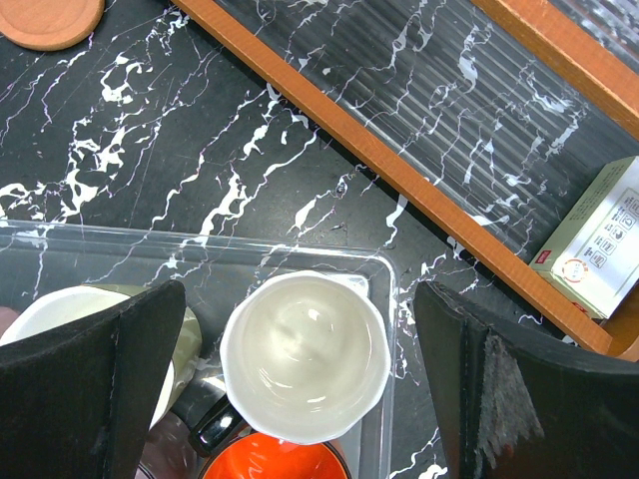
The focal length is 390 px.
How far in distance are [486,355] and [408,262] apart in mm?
227

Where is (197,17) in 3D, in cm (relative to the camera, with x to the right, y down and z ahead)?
(-9.5, -17.4, 30.1)

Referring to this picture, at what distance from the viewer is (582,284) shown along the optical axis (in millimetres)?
280

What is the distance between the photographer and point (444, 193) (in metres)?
0.32

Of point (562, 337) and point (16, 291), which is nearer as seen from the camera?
point (16, 291)

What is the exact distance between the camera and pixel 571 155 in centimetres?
33.1

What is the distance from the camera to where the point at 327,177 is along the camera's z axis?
1.041 ft

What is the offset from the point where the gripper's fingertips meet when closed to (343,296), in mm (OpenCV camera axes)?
(20, 11, 55)

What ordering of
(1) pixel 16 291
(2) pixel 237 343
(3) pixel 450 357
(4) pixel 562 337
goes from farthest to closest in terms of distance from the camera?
(4) pixel 562 337
(1) pixel 16 291
(2) pixel 237 343
(3) pixel 450 357

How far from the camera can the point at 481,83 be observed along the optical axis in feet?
1.09

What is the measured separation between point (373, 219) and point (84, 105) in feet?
0.82

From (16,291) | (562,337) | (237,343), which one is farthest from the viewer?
(562,337)

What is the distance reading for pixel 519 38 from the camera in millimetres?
173

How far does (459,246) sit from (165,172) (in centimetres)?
24.3

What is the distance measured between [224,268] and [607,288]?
0.28 m

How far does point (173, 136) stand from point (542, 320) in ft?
1.09

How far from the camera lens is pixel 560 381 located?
6.4cm

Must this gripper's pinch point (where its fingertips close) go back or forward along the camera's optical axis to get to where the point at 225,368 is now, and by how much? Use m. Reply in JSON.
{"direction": "forward", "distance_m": 0.039}

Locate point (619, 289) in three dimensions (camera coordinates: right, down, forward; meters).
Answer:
(0.216, 0.034, 0.281)

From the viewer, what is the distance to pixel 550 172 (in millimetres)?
329

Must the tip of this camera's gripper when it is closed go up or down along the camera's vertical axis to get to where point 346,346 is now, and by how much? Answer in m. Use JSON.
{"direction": "down", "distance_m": 0.040}

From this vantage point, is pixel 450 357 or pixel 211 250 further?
pixel 211 250

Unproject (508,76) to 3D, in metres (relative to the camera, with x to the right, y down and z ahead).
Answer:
(0.162, -0.144, 0.335)

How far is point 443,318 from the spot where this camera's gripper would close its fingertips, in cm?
5.6

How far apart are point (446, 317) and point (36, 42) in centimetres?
37.0

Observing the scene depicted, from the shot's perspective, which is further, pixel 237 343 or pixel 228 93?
pixel 228 93

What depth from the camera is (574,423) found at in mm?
61
